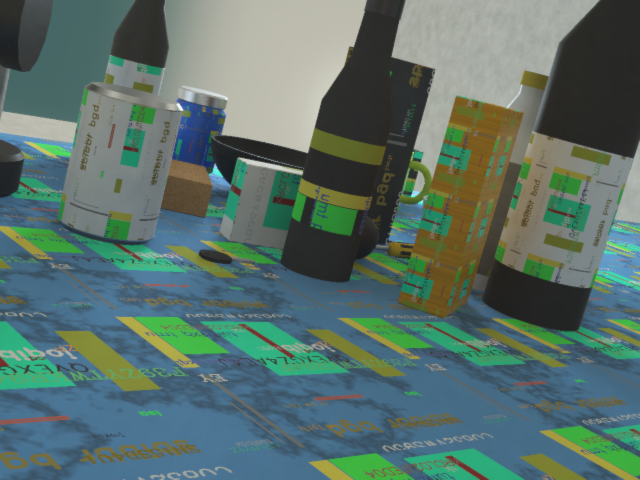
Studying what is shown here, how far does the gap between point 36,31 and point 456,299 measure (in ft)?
1.306

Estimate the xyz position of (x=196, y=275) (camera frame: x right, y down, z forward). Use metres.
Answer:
(-0.088, 0.025, 0.683)

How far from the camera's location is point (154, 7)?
101.6 centimetres

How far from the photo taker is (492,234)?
0.880 meters

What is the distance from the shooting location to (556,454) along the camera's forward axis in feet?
1.685

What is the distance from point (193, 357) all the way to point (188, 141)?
0.617 m

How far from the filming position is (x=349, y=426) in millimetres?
476

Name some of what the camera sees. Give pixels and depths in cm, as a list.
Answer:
- jar (198, 125): 109.8 cm
- bottle (345, 154): 74.8 cm

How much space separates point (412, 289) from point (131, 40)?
449 mm

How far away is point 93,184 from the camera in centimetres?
69.7

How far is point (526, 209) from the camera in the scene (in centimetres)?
80.7

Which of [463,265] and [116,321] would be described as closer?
[116,321]

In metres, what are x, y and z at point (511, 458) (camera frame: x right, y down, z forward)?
(0.098, 0.112, 0.491)

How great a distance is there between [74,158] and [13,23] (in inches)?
4.35

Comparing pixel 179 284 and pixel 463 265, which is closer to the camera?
pixel 179 284

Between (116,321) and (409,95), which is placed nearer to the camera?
(116,321)

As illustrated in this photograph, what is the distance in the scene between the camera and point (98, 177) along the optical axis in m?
0.695

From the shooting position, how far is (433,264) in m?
0.744
